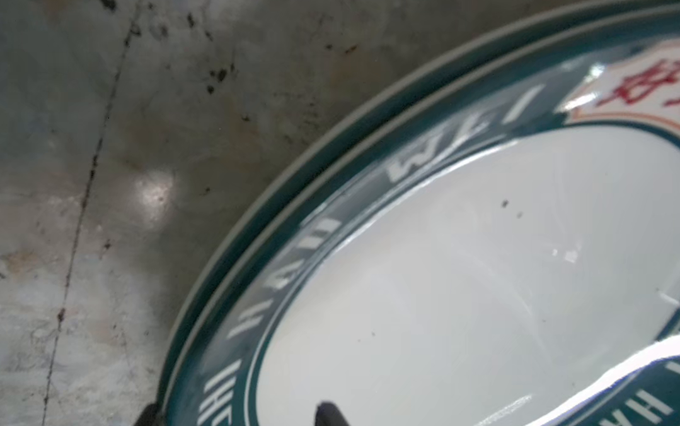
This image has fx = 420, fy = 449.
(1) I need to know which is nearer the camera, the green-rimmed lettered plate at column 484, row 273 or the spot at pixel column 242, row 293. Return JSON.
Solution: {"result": "spot at pixel column 242, row 293"}
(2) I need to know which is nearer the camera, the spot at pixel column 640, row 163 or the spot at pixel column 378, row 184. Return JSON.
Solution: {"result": "spot at pixel column 378, row 184"}
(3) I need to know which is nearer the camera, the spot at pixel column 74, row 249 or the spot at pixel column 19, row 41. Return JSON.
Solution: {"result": "spot at pixel column 19, row 41"}
